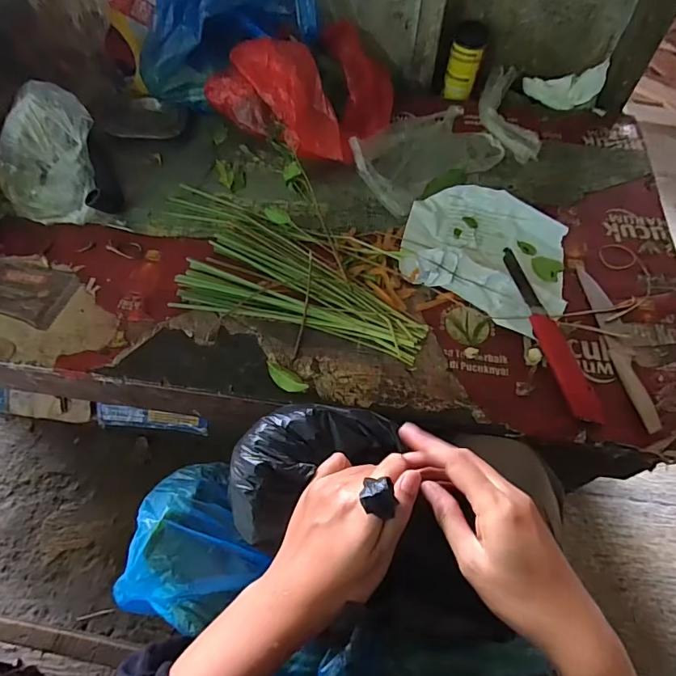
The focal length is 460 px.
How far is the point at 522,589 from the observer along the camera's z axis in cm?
28.2

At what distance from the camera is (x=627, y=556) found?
39.84 inches

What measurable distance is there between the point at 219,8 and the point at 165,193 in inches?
10.81

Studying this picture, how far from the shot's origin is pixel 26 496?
1.090 meters

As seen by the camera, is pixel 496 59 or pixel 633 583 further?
pixel 633 583

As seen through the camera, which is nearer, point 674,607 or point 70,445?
point 674,607

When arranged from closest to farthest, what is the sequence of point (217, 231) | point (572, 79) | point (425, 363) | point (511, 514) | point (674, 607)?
point (511, 514), point (425, 363), point (217, 231), point (572, 79), point (674, 607)

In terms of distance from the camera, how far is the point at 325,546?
0.315 m

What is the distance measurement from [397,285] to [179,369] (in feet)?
0.920

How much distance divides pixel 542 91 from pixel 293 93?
0.439 m

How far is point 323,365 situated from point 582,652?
0.341 meters

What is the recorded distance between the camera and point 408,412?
501 mm

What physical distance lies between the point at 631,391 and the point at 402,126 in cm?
49.4

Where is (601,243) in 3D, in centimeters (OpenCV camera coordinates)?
(35.5, -12.7, 61.8)

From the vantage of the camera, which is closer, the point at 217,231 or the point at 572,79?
the point at 217,231

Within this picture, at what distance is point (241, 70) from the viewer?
25.72 inches

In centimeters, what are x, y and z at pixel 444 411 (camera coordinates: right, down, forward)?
(11.6, 8.1, 50.3)

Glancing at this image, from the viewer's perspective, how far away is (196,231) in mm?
623

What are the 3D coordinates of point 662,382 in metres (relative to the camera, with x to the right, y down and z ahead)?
(0.367, 0.050, 0.519)

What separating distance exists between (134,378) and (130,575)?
0.220 meters

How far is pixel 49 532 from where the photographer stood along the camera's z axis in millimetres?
1050

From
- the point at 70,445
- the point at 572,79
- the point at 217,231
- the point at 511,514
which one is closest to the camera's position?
the point at 511,514

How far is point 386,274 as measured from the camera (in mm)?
584
